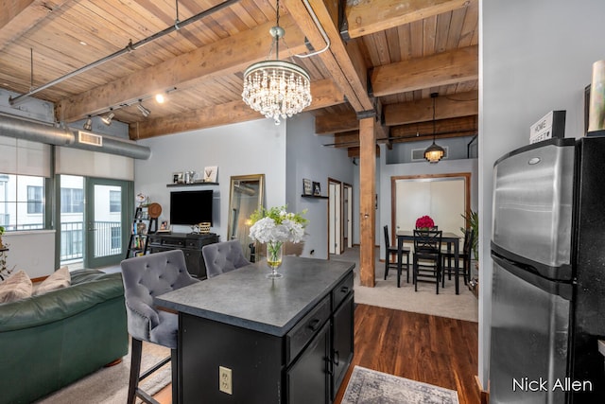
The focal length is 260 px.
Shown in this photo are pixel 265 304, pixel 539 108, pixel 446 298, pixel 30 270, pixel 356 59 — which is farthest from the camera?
pixel 30 270

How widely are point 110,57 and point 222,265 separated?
2.50m

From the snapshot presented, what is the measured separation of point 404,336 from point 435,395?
86 centimetres

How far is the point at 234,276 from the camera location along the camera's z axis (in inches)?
72.9

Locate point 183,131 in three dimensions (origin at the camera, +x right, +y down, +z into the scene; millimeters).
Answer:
(-2459, -1469, 5305)

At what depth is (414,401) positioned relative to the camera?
1.82 meters

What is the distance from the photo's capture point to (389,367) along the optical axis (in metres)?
2.19

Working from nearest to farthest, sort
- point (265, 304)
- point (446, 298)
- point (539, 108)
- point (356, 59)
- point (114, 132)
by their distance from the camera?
point (265, 304) → point (539, 108) → point (356, 59) → point (446, 298) → point (114, 132)

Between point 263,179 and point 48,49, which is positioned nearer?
point 48,49

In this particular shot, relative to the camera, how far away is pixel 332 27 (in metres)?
2.09

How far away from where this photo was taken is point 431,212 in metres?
6.11

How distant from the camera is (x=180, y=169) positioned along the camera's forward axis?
216 inches

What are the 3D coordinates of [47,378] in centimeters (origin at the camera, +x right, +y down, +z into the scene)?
(-175, 121, 176)

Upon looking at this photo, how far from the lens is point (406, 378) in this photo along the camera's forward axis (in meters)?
2.05

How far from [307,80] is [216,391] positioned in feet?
7.03

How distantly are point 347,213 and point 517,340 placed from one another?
23.9 feet

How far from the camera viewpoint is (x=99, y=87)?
396cm

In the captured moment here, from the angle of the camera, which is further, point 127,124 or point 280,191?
point 127,124

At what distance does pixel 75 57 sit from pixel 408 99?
5.09 metres

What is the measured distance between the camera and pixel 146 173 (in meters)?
5.93

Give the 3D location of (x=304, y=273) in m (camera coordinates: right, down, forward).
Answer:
(0.02, 0.54, 1.91)

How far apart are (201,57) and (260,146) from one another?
6.24 feet
